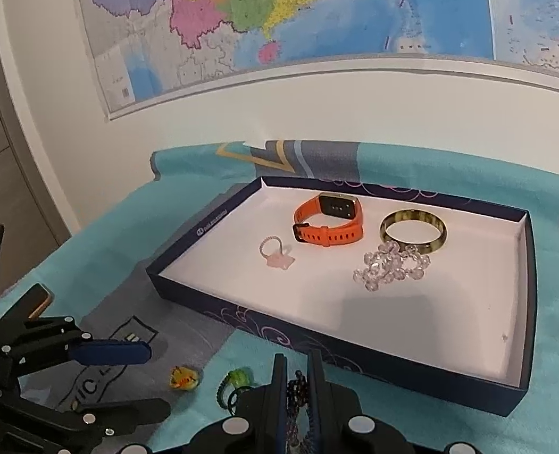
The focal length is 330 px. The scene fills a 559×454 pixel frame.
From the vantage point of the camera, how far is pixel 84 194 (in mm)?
1062

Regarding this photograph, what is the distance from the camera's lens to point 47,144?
107.3 cm

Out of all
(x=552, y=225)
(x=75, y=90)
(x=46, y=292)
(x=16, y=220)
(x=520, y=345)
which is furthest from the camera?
(x=16, y=220)

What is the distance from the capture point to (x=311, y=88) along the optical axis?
0.39m

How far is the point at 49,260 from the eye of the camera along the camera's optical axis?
42.1 centimetres

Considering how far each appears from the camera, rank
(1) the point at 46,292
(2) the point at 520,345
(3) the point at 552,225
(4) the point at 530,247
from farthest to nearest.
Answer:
1. (1) the point at 46,292
2. (3) the point at 552,225
3. (4) the point at 530,247
4. (2) the point at 520,345

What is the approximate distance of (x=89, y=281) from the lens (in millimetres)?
342

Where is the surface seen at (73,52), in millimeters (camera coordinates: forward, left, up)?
(642, 533, 485)

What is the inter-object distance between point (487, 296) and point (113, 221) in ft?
1.66

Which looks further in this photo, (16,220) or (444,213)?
(16,220)

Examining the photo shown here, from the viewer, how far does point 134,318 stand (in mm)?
265

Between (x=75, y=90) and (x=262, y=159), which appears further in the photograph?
(x=75, y=90)

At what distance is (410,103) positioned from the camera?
1.091ft

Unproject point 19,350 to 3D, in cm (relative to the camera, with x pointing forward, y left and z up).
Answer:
(15.1, 17.2, -7.0)

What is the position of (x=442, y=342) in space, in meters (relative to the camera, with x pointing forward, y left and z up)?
(0.181, -0.105, -0.071)

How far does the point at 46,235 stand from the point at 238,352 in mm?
1403

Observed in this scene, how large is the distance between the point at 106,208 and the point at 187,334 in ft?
3.03

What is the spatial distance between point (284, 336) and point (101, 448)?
152 millimetres

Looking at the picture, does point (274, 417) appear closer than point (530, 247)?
Yes

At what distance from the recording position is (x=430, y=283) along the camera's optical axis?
226mm

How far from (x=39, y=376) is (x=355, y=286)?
0.30m

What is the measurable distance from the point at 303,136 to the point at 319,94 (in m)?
0.07

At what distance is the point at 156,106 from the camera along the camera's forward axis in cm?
57.9
